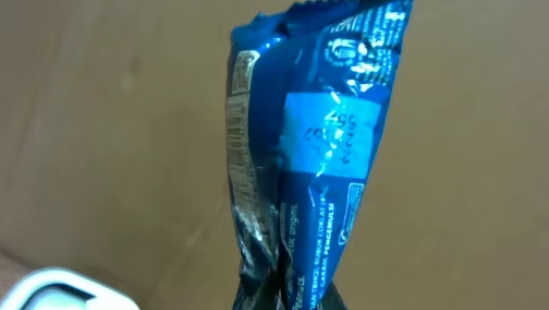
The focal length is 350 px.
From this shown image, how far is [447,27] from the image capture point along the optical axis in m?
0.214

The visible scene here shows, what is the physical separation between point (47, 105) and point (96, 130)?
3.8cm

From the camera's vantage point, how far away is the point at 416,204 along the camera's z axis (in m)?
0.286

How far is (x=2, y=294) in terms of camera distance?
313mm

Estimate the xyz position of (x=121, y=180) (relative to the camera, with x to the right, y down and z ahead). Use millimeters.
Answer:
(-127, 22, 303)

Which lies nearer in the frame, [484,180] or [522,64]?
[522,64]

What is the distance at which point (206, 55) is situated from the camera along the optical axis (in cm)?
24.2

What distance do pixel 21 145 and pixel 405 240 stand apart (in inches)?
13.04

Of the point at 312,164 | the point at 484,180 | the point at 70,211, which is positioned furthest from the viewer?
the point at 70,211

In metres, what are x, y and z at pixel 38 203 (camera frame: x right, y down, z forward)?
(-0.208, 0.043, 0.323)

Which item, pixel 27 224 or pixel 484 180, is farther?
pixel 27 224

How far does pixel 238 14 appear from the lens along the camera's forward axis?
227 millimetres

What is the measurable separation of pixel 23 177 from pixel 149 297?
0.545ft

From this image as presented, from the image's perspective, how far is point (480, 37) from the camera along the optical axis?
215 millimetres

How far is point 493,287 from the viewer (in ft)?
1.071

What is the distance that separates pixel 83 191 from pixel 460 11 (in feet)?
1.046

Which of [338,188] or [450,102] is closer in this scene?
[338,188]

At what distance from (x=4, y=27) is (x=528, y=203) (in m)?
0.406

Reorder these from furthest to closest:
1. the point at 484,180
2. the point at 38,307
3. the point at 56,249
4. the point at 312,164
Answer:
the point at 56,249 > the point at 484,180 > the point at 38,307 > the point at 312,164

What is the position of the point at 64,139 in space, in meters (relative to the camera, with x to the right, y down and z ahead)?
(-0.164, -0.012, 0.288)

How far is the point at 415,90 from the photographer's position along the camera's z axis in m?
0.237

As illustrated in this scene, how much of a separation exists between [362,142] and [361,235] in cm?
25.9

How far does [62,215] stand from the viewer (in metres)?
0.328
